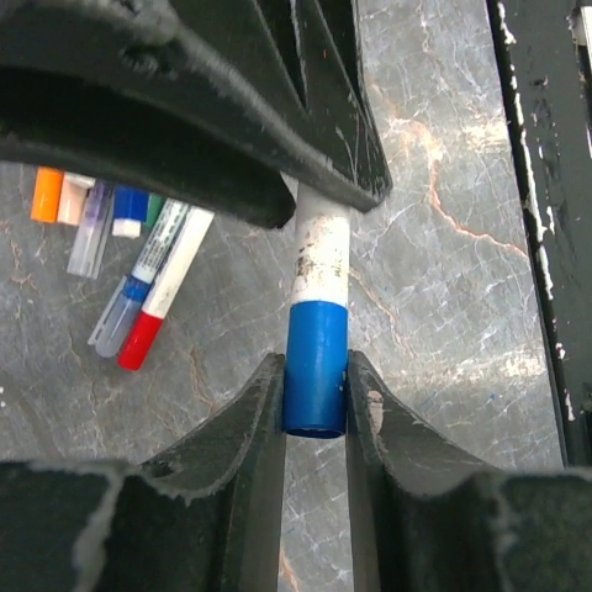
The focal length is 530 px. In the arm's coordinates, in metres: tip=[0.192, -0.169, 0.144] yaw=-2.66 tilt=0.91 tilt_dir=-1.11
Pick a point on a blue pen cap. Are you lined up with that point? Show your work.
Blue pen cap: at (315, 359)
Spot straight below the gripper: (315, 364)
Error right in the image ≈ 0.000 m
Error up in the image ≈ 0.004 m
Image right, in the arm's axes = (cos(yaw), sin(yaw)) = (cos(-2.66), sin(-2.66)) = (-0.886, -0.463)
Image up, in the arm's axes = (-sin(yaw), cos(yaw)) = (0.463, -0.886)
Move = error right * image right + error up * image up = 0.000 * (-0.886, -0.463) + 0.004 * (0.463, -0.886) = (0.002, -0.004) m
Goal = tip + move = (0.192, -0.169) + (0.002, -0.004) = (0.194, -0.173) m
Distance to move = sqrt(0.002^2 + (-0.004)^2) = 0.004 m
Lined up (within 0.02 m)? 0.004 < 0.02, so yes
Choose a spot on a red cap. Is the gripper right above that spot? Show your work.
Red cap: at (142, 339)
Spot straight below the gripper: (315, 364)
Error right in the image ≈ -0.085 m
Error up in the image ≈ 0.002 m
Image right, in the arm's axes = (cos(yaw), sin(yaw)) = (cos(-2.66), sin(-2.66)) = (-0.886, -0.463)
Image up, in the arm's axes = (-sin(yaw), cos(yaw)) = (0.463, -0.886)
Move = error right * image right + error up * image up = -0.085 * (-0.886, -0.463) + 0.002 * (0.463, -0.886) = (0.076, 0.038) m
Goal = tip + move = (0.192, -0.169) + (0.076, 0.038) = (0.268, -0.131) m
Distance to move = sqrt(0.076^2 + 0.038^2) = 0.085 m
Lined up (within 0.02 m)? 0.085 >= 0.02, so no
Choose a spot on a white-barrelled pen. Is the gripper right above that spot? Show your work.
White-barrelled pen: at (322, 253)
Spot straight below the gripper: (315, 364)
Error right in the image ≈ 0.002 m
Error up in the image ≈ 0.029 m
Image right, in the arm's axes = (cos(yaw), sin(yaw)) = (cos(-2.66), sin(-2.66)) = (-0.886, -0.463)
Image up, in the arm's axes = (-sin(yaw), cos(yaw)) = (0.463, -0.886)
Move = error right * image right + error up * image up = 0.002 * (-0.886, -0.463) + 0.029 * (0.463, -0.886) = (0.012, -0.027) m
Goal = tip + move = (0.192, -0.169) + (0.012, -0.027) = (0.204, -0.196) m
Distance to move = sqrt(0.012^2 + (-0.027)^2) = 0.030 m
Lined up (within 0.02 m)? 0.030 >= 0.02, so no
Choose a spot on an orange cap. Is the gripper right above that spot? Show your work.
Orange cap: at (45, 195)
Spot straight below the gripper: (315, 364)
Error right in the image ≈ -0.133 m
Error up in the image ≈ 0.074 m
Image right, in the arm's axes = (cos(yaw), sin(yaw)) = (cos(-2.66), sin(-2.66)) = (-0.886, -0.463)
Image up, in the arm's axes = (-sin(yaw), cos(yaw)) = (0.463, -0.886)
Move = error right * image right + error up * image up = -0.133 * (-0.886, -0.463) + 0.074 * (0.463, -0.886) = (0.152, -0.004) m
Goal = tip + move = (0.192, -0.169) + (0.152, -0.004) = (0.344, -0.173) m
Distance to move = sqrt(0.152^2 + (-0.004)^2) = 0.152 m
Lined up (within 0.02 m)? 0.152 >= 0.02, so no
